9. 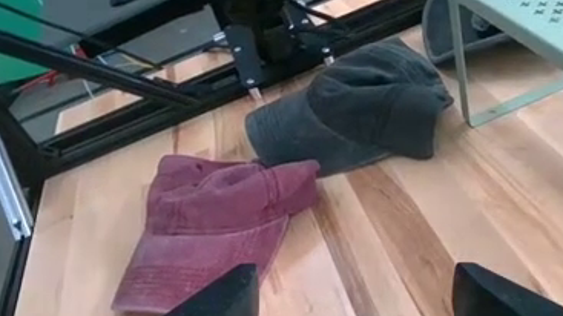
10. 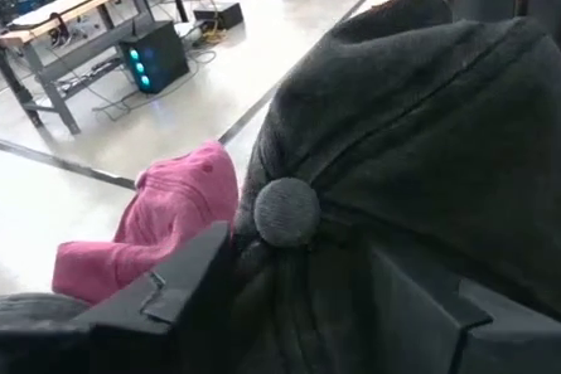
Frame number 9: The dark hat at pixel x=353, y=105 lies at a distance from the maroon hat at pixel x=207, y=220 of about 7.2 inches.
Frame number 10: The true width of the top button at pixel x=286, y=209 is 0.6 inches.
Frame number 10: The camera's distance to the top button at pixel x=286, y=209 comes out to 3.9 inches.
